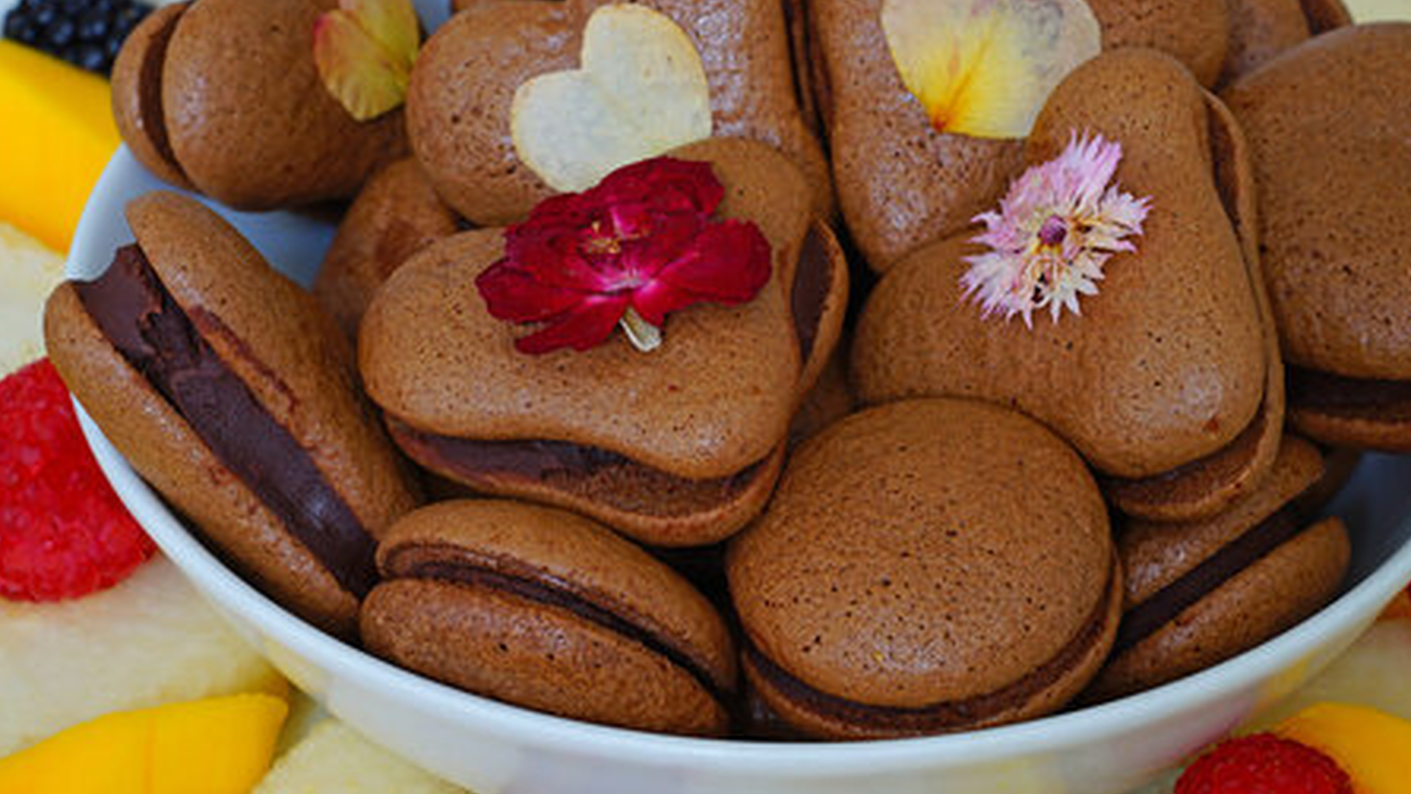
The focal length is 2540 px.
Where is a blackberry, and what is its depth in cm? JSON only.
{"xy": [77, 20], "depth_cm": 37.5}
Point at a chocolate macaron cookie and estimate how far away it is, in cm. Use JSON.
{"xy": [618, 393], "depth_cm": 25.1}
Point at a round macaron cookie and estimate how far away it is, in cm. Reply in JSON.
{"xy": [235, 406], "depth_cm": 25.6}
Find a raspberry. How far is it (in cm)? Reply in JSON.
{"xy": [36, 498], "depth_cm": 29.3}
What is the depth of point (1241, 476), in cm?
25.1
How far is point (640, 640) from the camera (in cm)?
24.5
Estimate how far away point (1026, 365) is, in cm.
26.2
